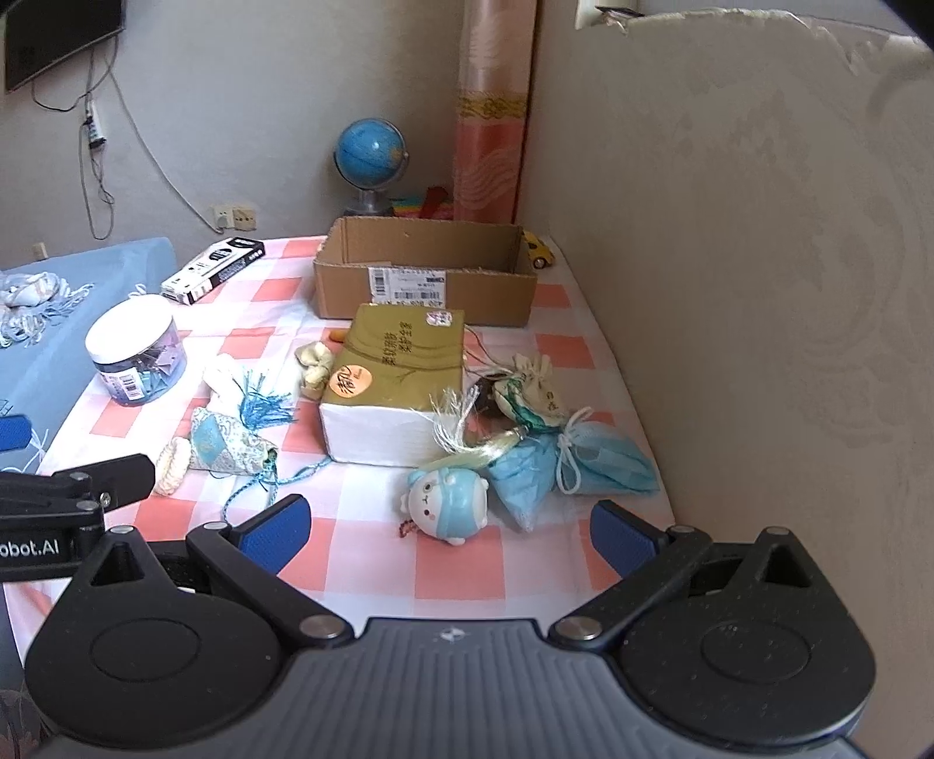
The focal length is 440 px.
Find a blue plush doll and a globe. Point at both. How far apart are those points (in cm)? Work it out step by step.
Blue plush doll: pixel (445, 501), depth ≈ 25.2 cm
Globe: pixel (371, 156), depth ≈ 103.8 cm
Difference across the image ≈ 75.6 cm
Depth difference = 103.8 − 25.2 = 78.6 cm
Total distance = √(difference across the image² + depth difference²) = √(75.6² + 78.6²) = 109.1 cm
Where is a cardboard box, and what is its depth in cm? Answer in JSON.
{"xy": [462, 283], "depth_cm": 42.1}
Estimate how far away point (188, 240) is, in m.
1.339
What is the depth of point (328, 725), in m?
0.037
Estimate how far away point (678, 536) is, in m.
0.084
